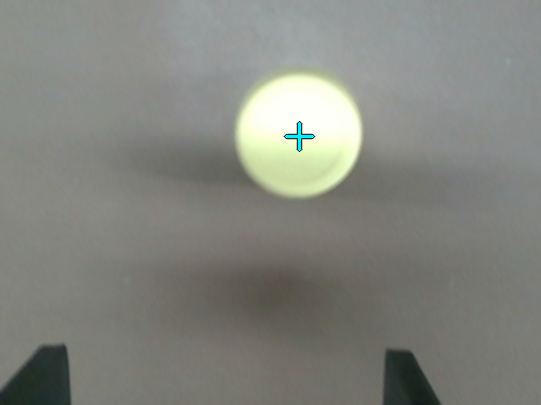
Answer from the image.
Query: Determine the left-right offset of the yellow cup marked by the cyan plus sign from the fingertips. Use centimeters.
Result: 2.6 cm right
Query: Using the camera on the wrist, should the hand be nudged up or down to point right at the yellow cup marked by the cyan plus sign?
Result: Up
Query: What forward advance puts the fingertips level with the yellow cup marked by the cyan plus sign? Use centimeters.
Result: 8.6 cm
